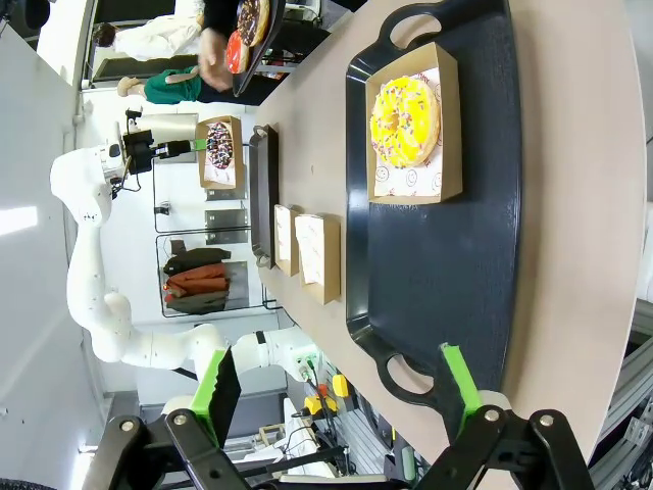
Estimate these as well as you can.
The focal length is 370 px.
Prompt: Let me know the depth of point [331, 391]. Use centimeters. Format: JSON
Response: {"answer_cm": 107.7}

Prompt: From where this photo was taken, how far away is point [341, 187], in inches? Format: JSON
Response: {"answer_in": 22.9}

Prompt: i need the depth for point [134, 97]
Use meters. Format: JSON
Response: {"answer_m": 3.824}

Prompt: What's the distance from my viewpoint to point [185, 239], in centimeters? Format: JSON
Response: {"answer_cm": 421.4}

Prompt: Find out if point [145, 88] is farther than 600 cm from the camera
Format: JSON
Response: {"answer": false}

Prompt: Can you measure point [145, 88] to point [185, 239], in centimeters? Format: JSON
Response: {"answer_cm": 210.7}

